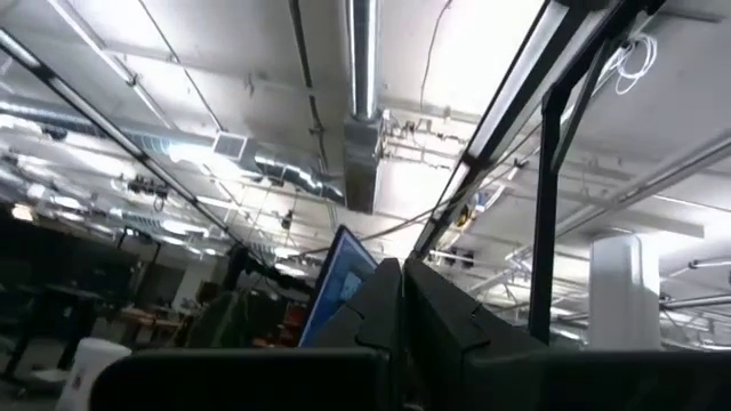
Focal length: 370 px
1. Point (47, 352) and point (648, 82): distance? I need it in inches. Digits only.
248.7
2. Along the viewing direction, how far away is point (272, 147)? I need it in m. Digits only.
3.588
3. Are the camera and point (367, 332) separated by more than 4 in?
No
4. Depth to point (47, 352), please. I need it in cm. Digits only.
435.3
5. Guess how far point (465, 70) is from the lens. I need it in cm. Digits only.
232.6
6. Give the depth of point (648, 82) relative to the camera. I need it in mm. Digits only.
2012
